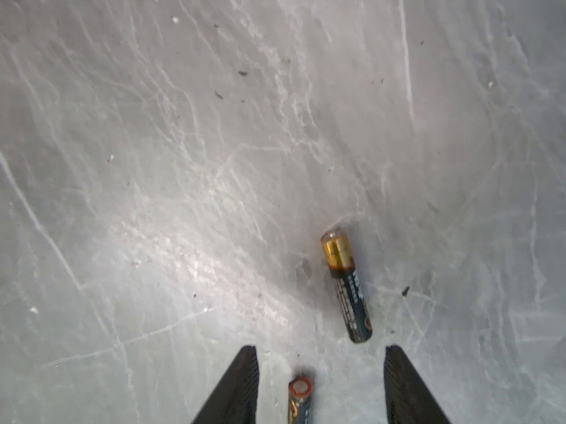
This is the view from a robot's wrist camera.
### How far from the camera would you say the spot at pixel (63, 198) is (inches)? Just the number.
5.0

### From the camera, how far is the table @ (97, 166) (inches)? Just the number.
4.8

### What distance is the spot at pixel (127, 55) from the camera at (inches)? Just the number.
4.3

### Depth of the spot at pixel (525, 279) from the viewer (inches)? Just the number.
4.5

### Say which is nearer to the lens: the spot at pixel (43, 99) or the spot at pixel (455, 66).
spot at pixel (455, 66)

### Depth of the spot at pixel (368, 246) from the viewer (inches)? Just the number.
4.6

